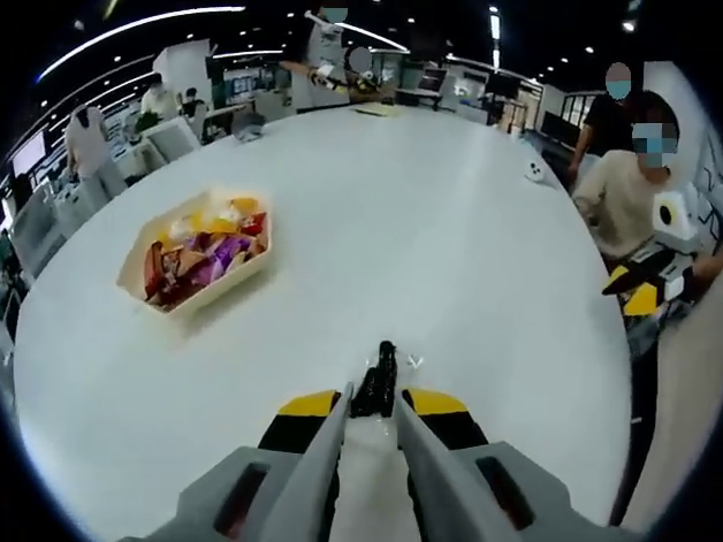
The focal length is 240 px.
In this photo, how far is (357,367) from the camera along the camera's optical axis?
16.7 cm

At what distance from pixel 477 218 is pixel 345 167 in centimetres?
25.4

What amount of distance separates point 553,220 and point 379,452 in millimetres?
486

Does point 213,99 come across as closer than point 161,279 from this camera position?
No

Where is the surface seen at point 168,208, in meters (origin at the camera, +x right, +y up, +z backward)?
(-0.354, 0.116, -0.334)

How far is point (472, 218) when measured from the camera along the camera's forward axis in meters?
0.326

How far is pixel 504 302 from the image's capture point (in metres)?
0.216

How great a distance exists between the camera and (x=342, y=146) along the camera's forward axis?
542mm

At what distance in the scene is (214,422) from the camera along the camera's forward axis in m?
0.125

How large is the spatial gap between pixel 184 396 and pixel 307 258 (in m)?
0.178

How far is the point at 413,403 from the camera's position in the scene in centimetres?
8.5

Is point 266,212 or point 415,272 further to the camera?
point 266,212

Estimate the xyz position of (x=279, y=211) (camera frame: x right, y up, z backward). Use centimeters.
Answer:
(-11.2, 8.2, -31.4)

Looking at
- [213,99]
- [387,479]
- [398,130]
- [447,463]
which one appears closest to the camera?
[447,463]

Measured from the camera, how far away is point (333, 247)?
26.1cm

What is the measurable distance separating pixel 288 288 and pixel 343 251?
0.073 meters

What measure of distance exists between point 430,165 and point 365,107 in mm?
997

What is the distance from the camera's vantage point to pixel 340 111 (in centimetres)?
108.1

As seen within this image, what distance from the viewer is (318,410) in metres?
0.083

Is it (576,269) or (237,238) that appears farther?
(576,269)

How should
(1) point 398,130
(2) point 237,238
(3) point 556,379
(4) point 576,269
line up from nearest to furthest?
(3) point 556,379
(2) point 237,238
(4) point 576,269
(1) point 398,130

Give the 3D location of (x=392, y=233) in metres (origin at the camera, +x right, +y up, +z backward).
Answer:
(0.036, 0.045, -0.286)

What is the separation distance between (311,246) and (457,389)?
199 millimetres
